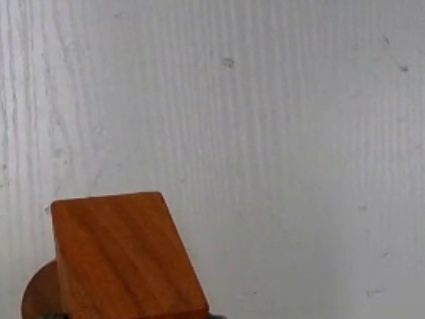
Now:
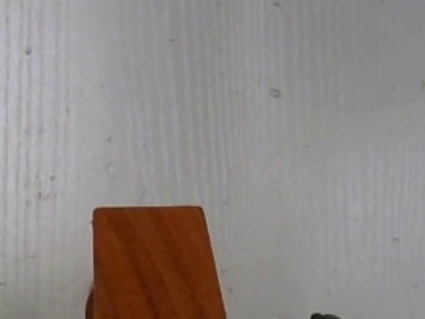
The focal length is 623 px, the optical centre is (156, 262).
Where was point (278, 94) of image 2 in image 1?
[232, 63]
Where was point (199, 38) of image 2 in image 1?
[145, 11]
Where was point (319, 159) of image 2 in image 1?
[278, 129]
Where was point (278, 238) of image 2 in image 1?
[239, 214]
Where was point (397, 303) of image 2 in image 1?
[366, 273]
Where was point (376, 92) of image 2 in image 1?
[337, 54]
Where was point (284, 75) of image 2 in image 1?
[237, 43]
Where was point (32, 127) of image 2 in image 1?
out of view
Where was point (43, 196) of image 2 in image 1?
out of view
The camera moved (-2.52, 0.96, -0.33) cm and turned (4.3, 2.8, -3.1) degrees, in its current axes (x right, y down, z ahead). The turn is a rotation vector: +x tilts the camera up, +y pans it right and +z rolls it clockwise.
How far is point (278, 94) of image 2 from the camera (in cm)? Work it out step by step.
Same point in image 1: (232, 63)
Lens distortion: small
Without the rotation = (232, 63) rotated by (-4.3, -2.8, 3.1) degrees = (209, 118)
Shift in x = 209 - 278 = -69 px
Pixels from centre = 209 - 156 = 53 px
Depth = (focal length * move right - pixels from centre * move ahead) / shift = (623 * (-2.52) - 53 * (-0.33)) / (-69) = (-1569.96 - (-17.49)) / (-69) = -1552.47 / (-69) = 22.5 cm
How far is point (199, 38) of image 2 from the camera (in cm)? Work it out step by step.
Same point in image 1: (145, 11)
Lens distortion: small
Without the rotation = (145, 11) rotated by (-4.3, -2.8, 3.1) degrees = (127, 62)
Shift in x = 127 - 199 = -72 px
Pixels from centre = 127 - 156 = -29 px
Depth = (focal length * move right - pixels from centre * move ahead) / shift = (623 * (-2.52) - (-29) * (-0.33)) / (-72) = (-1569.96 - 9.57) / (-72) = -1579.53 / (-72) = 21.9 cm
